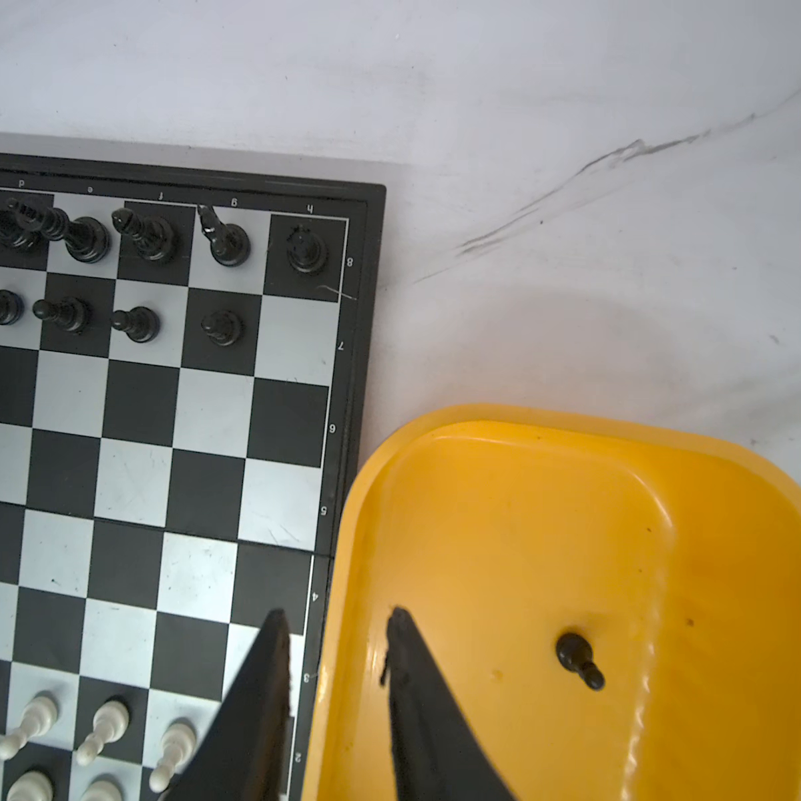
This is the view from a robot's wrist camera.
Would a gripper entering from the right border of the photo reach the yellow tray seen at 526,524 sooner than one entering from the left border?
yes
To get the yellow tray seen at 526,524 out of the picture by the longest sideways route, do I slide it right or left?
left
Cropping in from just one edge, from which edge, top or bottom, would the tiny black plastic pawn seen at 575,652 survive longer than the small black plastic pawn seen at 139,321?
top
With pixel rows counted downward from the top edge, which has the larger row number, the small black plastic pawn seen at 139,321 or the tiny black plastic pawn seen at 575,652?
the tiny black plastic pawn
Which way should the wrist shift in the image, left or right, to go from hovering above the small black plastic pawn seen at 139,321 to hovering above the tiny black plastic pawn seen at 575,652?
right
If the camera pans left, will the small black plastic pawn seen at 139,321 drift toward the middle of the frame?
yes
